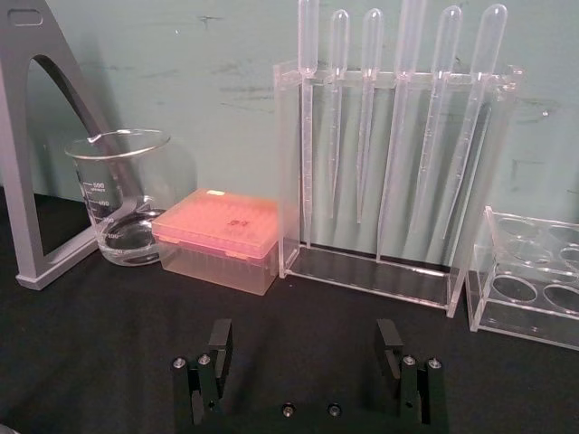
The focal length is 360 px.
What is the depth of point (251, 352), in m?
0.262
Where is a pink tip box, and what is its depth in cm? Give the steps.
Position in the image: (215, 237)
Edge pixels: (152, 227), (277, 249)
Size in pixels = √((277 - 152)² + (249 - 227)²) = 127 px
Actual size ≈ 11.8 cm
Distance = focal length · actual size / size in pixels = 360 · 11.8 / 127 = 33.4 cm
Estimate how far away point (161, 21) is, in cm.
33.4
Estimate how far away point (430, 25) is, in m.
0.260
